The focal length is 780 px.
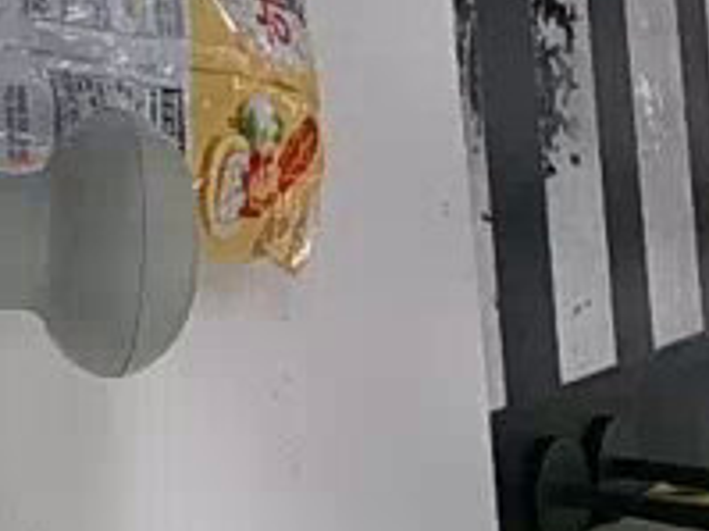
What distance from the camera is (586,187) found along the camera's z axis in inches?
103.57

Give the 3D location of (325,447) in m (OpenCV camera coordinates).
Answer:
(-0.019, 0.109, 0.475)

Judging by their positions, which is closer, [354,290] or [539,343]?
[354,290]

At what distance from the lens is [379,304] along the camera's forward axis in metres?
0.522

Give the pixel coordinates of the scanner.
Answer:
[119,244]

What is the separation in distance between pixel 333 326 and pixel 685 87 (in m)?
3.326

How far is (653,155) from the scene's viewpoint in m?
3.103

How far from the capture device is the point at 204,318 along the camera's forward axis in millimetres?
403

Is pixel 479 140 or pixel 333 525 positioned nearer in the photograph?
pixel 333 525

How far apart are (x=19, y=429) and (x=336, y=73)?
0.296m

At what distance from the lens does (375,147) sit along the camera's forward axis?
1.730 ft

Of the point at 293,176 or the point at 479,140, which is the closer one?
the point at 293,176

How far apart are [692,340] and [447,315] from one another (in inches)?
119.48

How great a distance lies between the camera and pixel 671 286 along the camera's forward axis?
3183 mm

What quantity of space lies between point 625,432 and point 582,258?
0.614 metres

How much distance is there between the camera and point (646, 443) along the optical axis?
2.925 m

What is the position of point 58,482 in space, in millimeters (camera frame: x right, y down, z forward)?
(-132, 98, 334)

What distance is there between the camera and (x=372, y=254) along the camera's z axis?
1.698 feet
